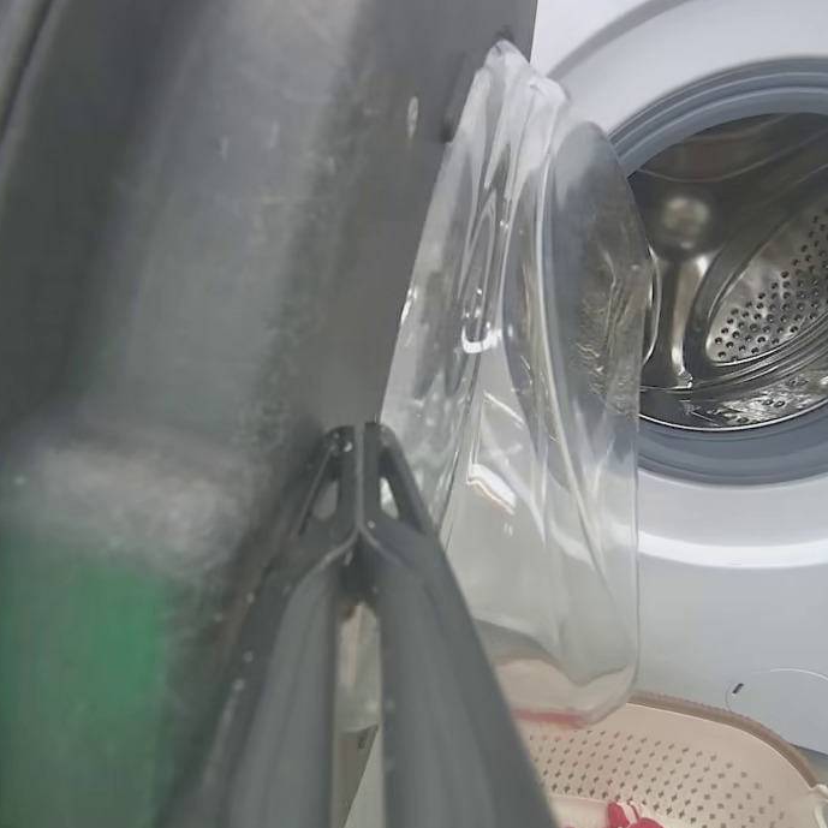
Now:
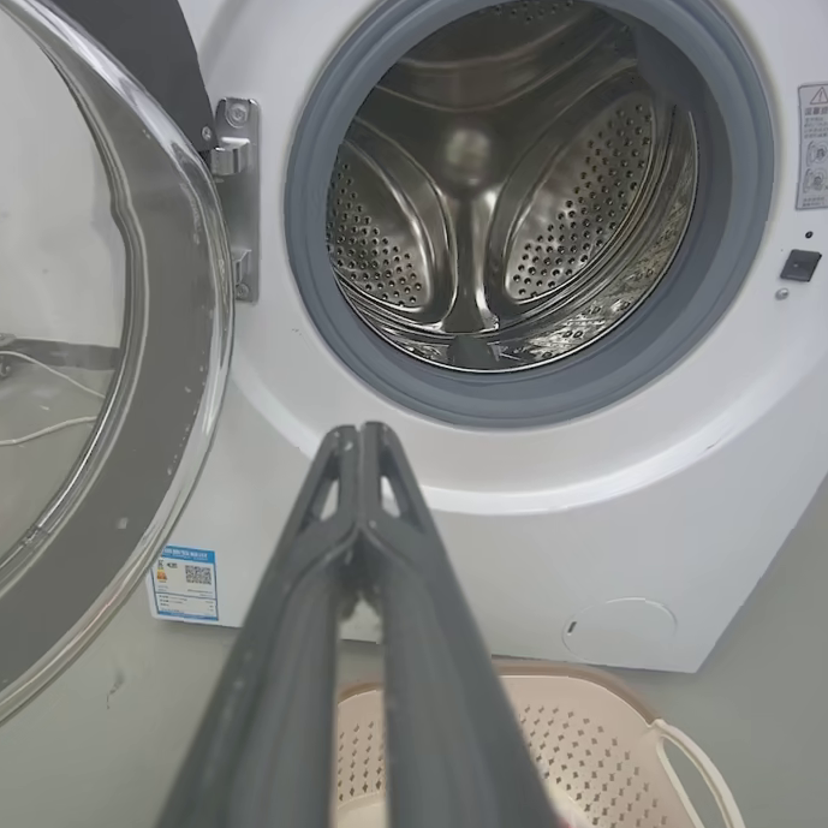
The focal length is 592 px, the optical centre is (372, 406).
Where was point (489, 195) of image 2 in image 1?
[701, 259]
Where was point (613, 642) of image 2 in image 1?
[778, 712]
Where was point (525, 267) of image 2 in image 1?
[729, 331]
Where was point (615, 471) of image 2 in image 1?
[808, 541]
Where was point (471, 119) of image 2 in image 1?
[693, 189]
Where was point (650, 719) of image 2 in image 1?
[812, 782]
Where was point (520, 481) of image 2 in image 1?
[708, 534]
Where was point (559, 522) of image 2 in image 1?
[741, 580]
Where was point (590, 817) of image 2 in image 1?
out of view
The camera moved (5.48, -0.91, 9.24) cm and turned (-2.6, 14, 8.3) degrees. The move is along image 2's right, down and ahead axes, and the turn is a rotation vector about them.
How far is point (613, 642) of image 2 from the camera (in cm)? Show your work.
Same point in image 1: (778, 712)
Lens distortion: too large to triangulate
Estimated depth: about 63.5 cm
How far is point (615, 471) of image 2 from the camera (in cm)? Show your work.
Same point in image 1: (808, 541)
Lens distortion: too large to triangulate
Estimated depth: about 53.0 cm
